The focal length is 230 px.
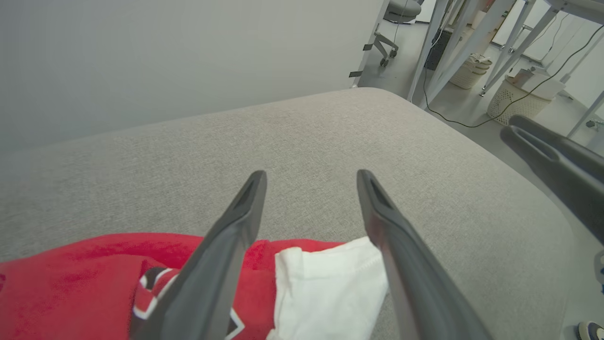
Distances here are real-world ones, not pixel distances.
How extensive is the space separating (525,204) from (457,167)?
0.11m

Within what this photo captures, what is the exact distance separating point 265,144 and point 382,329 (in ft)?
0.77

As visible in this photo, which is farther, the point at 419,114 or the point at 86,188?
the point at 419,114

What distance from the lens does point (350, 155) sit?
334 millimetres

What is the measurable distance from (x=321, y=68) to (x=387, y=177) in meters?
0.52

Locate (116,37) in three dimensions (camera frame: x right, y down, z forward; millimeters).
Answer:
(-324, -219, 388)

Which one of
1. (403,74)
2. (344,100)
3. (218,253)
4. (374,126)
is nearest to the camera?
(218,253)

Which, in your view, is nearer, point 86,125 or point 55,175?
point 55,175

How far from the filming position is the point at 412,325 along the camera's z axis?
0.05 metres

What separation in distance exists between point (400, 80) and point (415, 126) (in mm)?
1619

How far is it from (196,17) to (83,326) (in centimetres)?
50.1

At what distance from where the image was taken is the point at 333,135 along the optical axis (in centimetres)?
36.4

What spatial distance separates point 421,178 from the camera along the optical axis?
330 millimetres

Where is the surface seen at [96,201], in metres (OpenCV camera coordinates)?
(-0.187, 0.036, 0.204)

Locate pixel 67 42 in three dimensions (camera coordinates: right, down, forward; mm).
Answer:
(-381, -196, 354)

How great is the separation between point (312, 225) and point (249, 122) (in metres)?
0.20

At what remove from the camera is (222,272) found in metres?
0.06

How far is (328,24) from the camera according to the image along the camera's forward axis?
62.6cm

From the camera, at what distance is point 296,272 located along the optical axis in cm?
13.9

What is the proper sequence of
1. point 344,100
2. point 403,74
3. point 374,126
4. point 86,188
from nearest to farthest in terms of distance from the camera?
point 86,188 → point 374,126 → point 344,100 → point 403,74

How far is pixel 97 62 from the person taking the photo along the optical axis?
39.5cm

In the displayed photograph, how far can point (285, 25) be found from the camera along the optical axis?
21.88 inches

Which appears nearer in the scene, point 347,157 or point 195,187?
point 195,187
